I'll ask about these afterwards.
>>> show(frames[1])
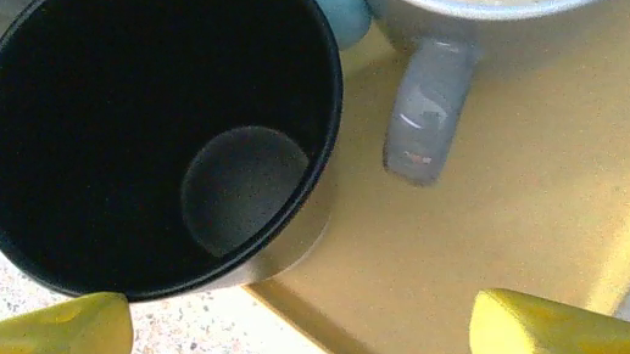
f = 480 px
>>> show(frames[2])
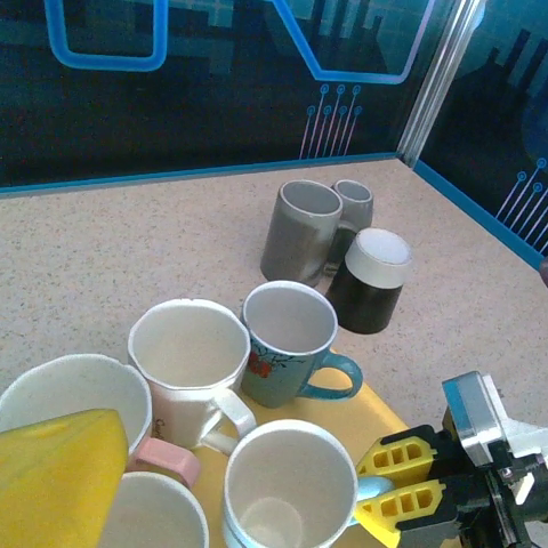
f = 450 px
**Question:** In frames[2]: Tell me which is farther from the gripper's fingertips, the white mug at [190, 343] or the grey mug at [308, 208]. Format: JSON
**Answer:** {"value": "grey mug"}

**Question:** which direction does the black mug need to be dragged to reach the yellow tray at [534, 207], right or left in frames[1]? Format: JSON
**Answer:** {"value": "right"}

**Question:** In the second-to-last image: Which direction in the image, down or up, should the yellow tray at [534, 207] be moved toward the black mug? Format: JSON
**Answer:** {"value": "up"}

